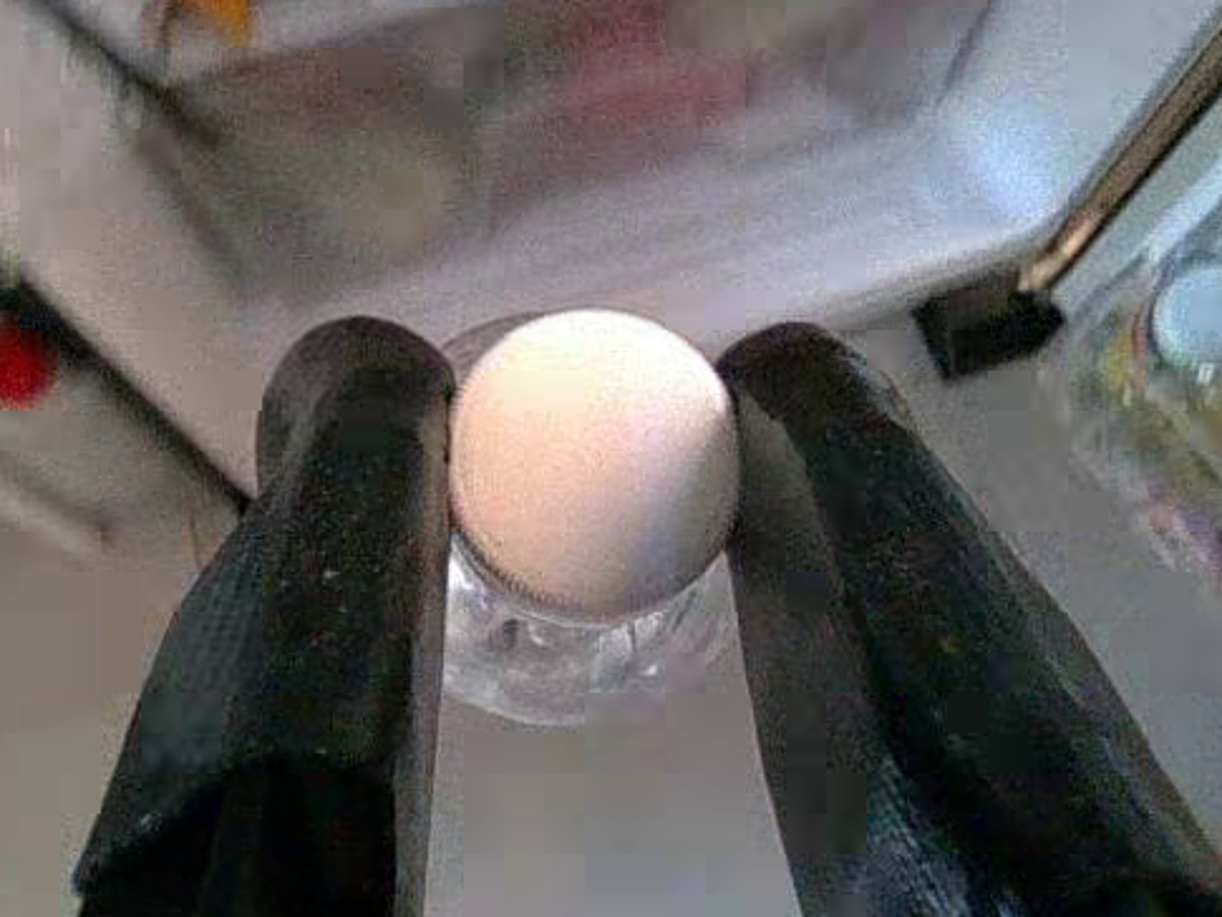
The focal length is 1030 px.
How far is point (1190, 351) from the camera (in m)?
0.555
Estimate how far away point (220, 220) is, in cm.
62.0
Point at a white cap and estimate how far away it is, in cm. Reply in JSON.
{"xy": [595, 442], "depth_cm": 8.9}
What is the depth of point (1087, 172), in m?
0.663
